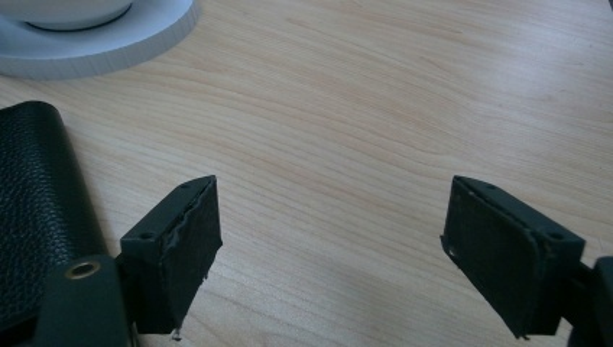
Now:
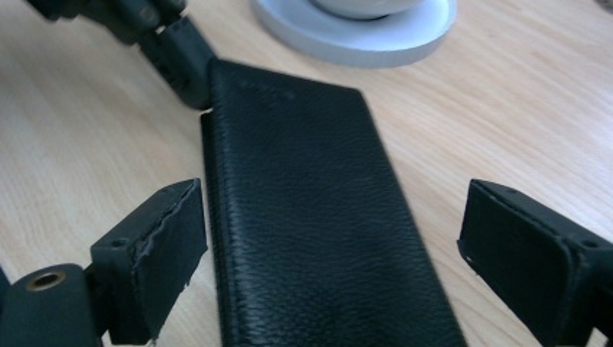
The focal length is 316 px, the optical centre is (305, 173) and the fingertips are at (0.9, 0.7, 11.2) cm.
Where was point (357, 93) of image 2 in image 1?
[38, 104]
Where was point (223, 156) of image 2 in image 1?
out of view
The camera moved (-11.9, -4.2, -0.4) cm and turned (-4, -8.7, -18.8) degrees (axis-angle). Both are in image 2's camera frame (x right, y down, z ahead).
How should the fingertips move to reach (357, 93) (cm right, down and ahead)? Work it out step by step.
Same point in image 1: (38, 104)
Lens distortion: small
With the camera's turn undone = (38, 104) rotated by (4, 8.7, 18.8) degrees = (141, 20)
Shift in x = 141 - 357 = -216 px
Pixels from centre = 141 - 305 = -164 px
Depth = (focal length · move right - pixels from centre · move ahead) / shift = (316 · (-11.9) - (-164) · (-0.4)) / (-216) = (-3760.4 - 65.6) / (-216) = -3826 / (-216) = 17.7 cm
Right of the camera = (x - centre x) · depth / focal length = (357 - 305) · 17.7 / 316 = 2.9 cm
Down from the camera = (y - centre y) · depth / focal length = (93 - 173) · 17.7 / 316 = -4.5 cm
From the fingertips = (right, down, depth) - fingertips = (2.9, -4.5, 17.7) - (0.9, 0.7, 11.2) = (2.0, -5.2, 6.5) cm
Between the fingers? no
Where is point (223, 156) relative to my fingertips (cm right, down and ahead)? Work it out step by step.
Same point in image 1: out of view, so can't triangulate
Depth ≈ 12.5 cm
Right of the camera = (x - centre x) · depth / focal length = (223 - 305) · 12.5 / 316 = -3.2 cm
Down from the camera = (y - centre y) · depth / focal length = (156 - 173) · 12.5 / 316 = -0.7 cm
From the fingertips = (right, down, depth) - fingertips = (-3.2, -0.7, 12.5) - (0.9, 0.7, 11.2) = (-4.1, -1.4, 1.3) cm
Between the fingers? no
